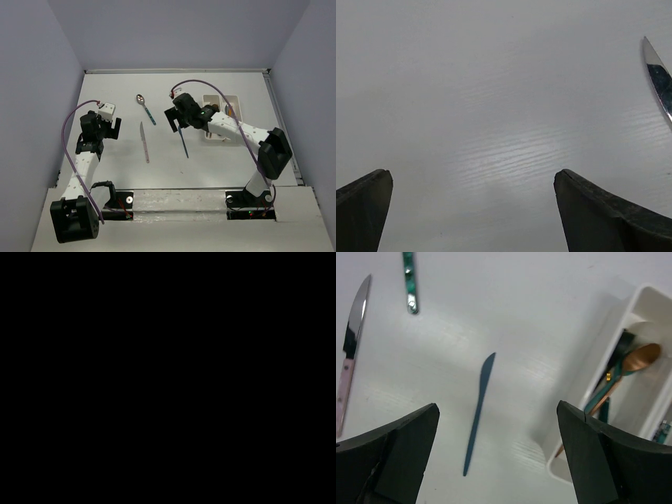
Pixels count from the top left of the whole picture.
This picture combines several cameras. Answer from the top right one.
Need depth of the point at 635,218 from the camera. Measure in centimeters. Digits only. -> 8.5
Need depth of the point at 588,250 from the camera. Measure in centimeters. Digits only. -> 10.5
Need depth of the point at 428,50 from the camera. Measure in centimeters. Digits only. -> 29.6
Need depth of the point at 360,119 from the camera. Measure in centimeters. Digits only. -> 29.6
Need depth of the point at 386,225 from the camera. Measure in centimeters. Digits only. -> 27.1
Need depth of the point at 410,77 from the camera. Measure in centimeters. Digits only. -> 29.4
